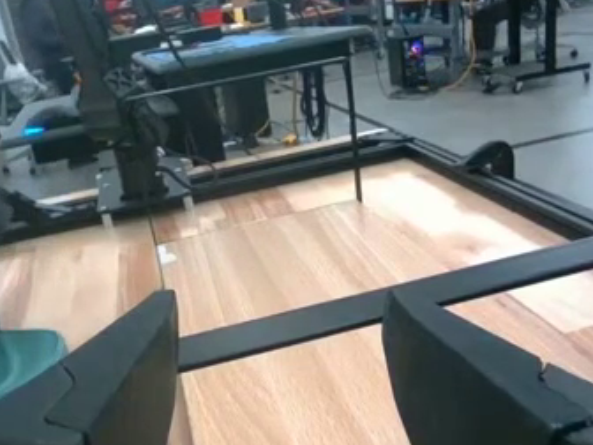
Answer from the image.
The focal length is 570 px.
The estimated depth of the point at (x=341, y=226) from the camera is 628 millimetres.
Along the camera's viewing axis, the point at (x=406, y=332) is 96 millimetres out.
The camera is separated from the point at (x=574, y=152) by 2900 millimetres.
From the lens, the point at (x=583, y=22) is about 5242 millimetres away.
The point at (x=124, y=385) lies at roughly 67 millimetres from the camera.
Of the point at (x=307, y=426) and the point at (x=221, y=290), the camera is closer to the point at (x=307, y=426).
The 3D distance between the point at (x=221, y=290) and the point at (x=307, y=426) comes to 198 millimetres.
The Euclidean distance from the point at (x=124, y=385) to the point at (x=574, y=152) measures 3157 millimetres.
